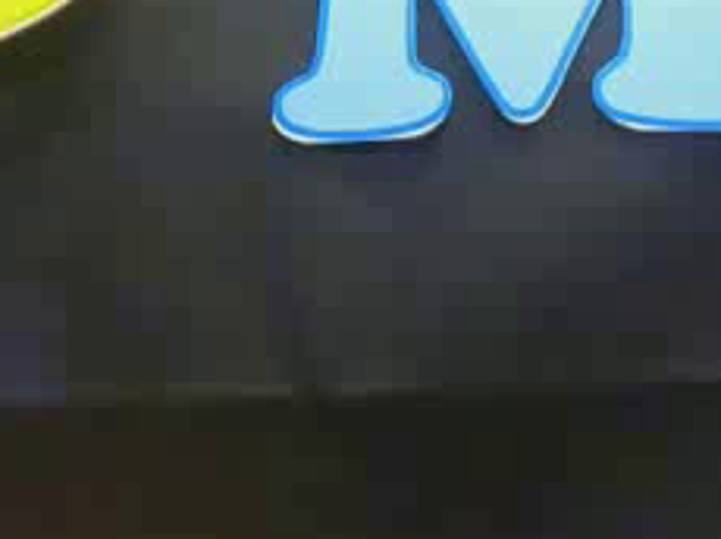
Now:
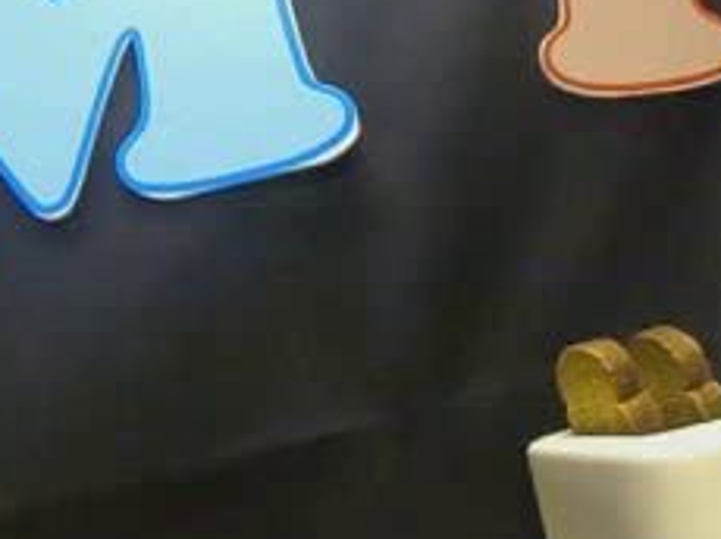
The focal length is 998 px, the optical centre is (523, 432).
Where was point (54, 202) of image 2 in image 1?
[525, 106]
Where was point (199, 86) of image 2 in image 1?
[675, 34]
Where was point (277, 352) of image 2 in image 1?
[706, 296]
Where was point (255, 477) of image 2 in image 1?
[659, 408]
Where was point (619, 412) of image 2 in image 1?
out of view
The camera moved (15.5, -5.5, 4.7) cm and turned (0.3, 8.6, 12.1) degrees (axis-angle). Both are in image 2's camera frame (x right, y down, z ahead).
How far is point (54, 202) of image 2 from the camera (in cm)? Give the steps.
Match in image 1: (525, 106)
Lens distortion: too large to triangulate
Estimated depth ≈ 57.8 cm
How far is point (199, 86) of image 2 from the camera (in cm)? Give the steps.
Match in image 1: (675, 34)
Lens distortion: too large to triangulate
Estimated depth ≈ 59.9 cm
